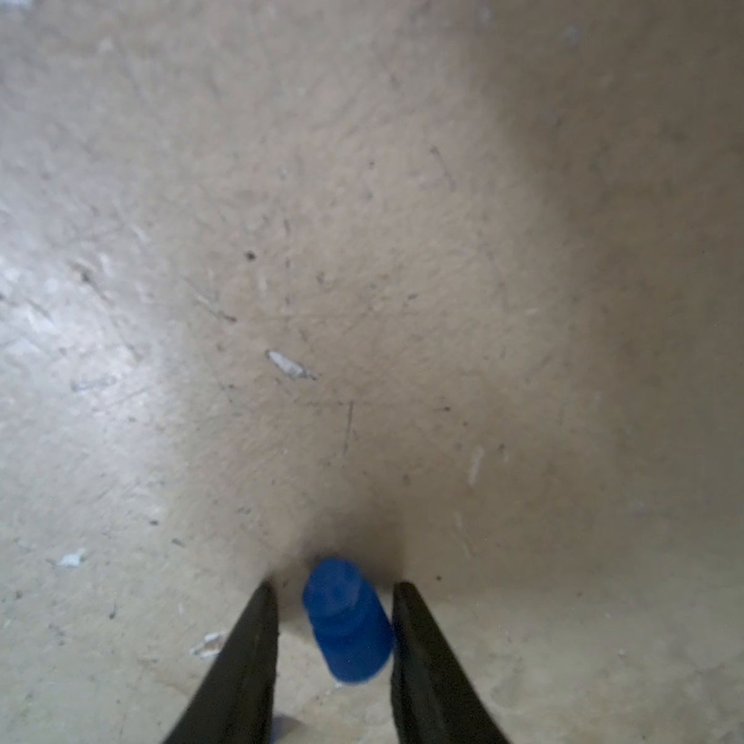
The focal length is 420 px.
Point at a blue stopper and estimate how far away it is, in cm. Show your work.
Location: (346, 613)
Edge pixels: (314, 634), (381, 603)
Size in the image = √((381 − 314)² + (634 − 603)²) = 74 px
Actual size ≈ 1.5 cm
Depth = focal length × actual size ÷ size in the image = 420 × 1.5 ÷ 74 = 8.5 cm
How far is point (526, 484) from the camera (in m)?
0.09
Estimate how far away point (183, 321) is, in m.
0.07
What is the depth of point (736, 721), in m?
0.14
